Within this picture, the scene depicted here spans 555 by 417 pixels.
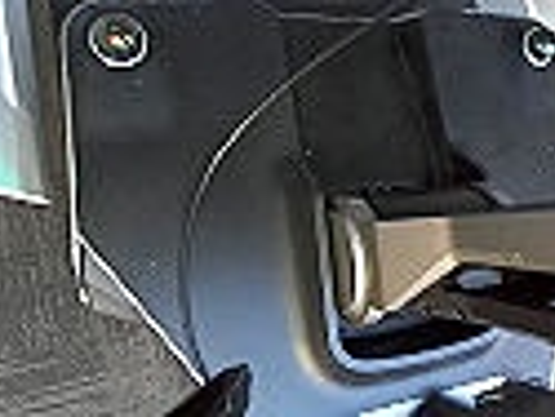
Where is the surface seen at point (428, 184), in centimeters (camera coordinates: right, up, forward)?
(19.5, 3.1, 50.5)

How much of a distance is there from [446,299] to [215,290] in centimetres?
21.7

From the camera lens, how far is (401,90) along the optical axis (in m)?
0.54

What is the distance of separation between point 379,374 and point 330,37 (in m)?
0.43

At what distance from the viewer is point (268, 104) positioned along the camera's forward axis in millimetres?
448

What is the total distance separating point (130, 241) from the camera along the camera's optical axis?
1.276ft

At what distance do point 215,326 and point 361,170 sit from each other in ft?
0.82

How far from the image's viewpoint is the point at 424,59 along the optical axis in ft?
1.72

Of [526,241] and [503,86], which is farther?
[503,86]

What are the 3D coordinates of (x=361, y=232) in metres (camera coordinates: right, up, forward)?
(0.075, -0.022, 0.349)

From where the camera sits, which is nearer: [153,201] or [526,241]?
[526,241]

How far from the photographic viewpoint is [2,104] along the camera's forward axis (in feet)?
1.40

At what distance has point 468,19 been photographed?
1.779 feet

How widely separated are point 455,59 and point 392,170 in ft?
0.59

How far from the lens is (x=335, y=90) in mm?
512

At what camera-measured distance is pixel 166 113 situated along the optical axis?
418mm

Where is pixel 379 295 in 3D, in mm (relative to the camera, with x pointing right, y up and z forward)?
(88, -74, 335)

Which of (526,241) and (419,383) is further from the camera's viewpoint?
(419,383)

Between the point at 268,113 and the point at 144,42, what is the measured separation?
0.14 m

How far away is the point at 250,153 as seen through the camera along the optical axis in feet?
1.42

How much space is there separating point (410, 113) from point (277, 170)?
0.22 meters
